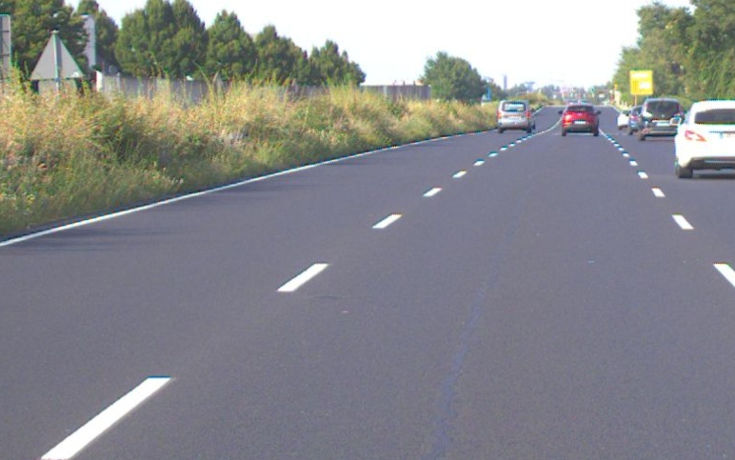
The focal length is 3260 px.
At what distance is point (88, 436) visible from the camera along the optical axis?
1418 cm

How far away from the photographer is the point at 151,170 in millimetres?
47913

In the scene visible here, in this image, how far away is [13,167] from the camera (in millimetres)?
40485

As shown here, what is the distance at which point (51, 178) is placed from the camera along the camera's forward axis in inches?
1616

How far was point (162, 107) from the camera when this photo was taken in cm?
5137

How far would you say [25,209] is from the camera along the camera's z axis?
117 feet
